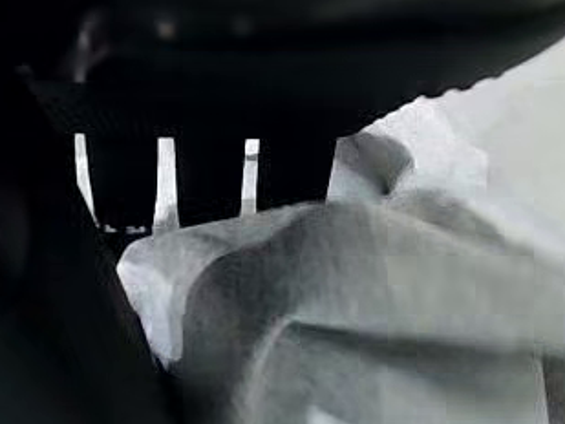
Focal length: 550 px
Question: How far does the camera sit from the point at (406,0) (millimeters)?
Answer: around 62 mm

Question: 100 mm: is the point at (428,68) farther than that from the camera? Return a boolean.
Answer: false

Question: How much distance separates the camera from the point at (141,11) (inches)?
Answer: around 2.2 in

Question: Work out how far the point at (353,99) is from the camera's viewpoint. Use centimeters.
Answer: around 7.4 cm

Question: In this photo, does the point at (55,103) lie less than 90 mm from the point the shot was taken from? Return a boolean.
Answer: true

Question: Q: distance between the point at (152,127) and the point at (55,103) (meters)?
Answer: around 0.013 m

